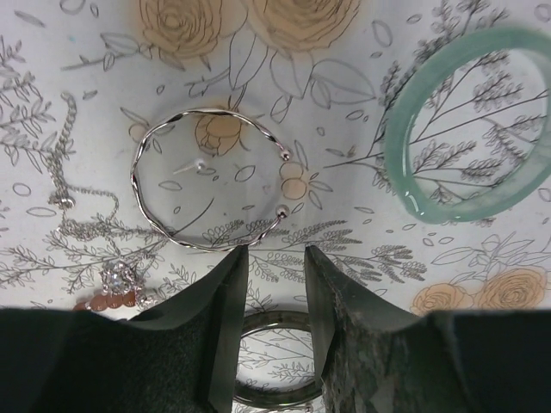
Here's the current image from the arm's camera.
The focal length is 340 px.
> Next: point (331, 49) or point (54, 253), which is closer to the camera?
1) point (54, 253)
2) point (331, 49)
2
> Who's closer to the camera, point (461, 328) or point (396, 303)?
1) point (461, 328)
2) point (396, 303)
1
> Can you tell me whether point (295, 28) or point (228, 344) is closer to the camera?
1) point (228, 344)
2) point (295, 28)
1
> Find the distance between point (425, 42) and the camera.
1) 0.118 m
2) 0.210 m
1
> how far away is point (425, 42) from point (295, 28)
1) 0.028 m
2) 0.047 m
3) 0.017 m
4) 0.011 m
2
